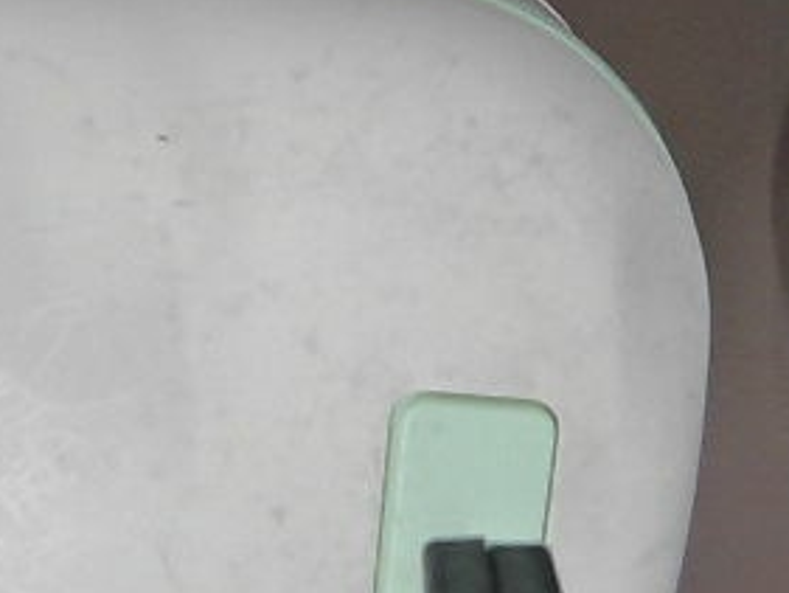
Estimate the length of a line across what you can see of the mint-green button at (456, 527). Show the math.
Real size ~ 2.6 cm
Opposite edges: (379, 520), (543, 536)
Size in pixels = sqrt((543 - 379)**2 + (536 - 520)**2) = 165 px
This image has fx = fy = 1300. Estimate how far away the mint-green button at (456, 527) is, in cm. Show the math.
Distance from the camera = focal length * real size / size in pixels = 1300 * 2.6 / 165 = 20.5 cm
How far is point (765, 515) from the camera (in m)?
0.398
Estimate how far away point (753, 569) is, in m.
0.402
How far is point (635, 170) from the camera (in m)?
0.203
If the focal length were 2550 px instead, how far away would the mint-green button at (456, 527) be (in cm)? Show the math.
Distance from the camera = focal length * real size / size in pixels = 2550 * 2.6 / 165 = 40.2 cm
